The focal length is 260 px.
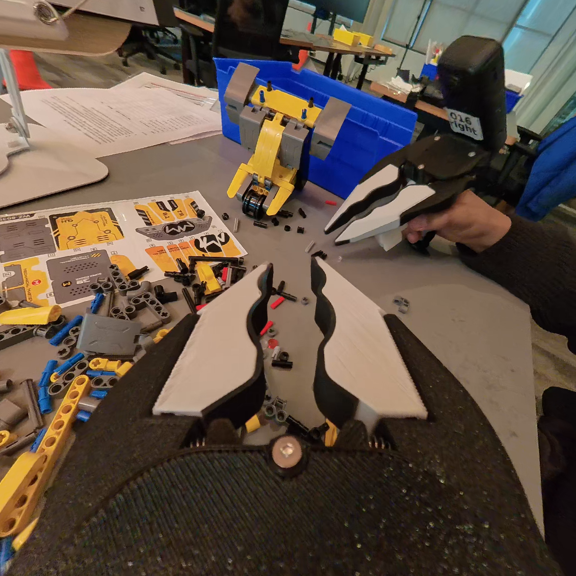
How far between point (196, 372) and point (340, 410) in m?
0.042

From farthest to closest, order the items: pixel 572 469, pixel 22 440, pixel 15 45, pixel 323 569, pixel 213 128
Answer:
pixel 213 128
pixel 572 469
pixel 15 45
pixel 22 440
pixel 323 569

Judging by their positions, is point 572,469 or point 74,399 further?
point 572,469

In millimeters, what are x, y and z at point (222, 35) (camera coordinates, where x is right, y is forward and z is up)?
(-389, 1534, 1506)

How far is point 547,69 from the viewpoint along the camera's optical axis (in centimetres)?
405.8

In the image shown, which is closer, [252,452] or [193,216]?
[252,452]

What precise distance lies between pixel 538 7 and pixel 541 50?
603 millimetres

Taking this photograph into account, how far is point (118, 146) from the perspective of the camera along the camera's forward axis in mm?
357

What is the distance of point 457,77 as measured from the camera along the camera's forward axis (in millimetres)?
199

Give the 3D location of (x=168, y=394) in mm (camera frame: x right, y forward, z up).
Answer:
(-31, 67, -28)

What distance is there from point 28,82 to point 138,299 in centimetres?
288.1

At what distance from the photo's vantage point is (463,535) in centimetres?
4.1

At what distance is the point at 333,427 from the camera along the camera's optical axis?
0.171m

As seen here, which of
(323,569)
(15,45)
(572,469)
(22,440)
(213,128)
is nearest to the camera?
(323,569)

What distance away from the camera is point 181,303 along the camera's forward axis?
216 millimetres

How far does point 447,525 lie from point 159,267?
24.9 cm

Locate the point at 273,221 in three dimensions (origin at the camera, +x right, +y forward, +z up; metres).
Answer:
(-0.019, 0.315, 0.082)

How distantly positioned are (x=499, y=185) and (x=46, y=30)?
191.9cm

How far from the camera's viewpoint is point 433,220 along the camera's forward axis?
0.849 feet

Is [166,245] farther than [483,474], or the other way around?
[166,245]

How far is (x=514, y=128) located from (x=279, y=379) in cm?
203.8

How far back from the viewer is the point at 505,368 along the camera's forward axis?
0.802ft

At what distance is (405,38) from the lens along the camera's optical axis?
187.52 inches
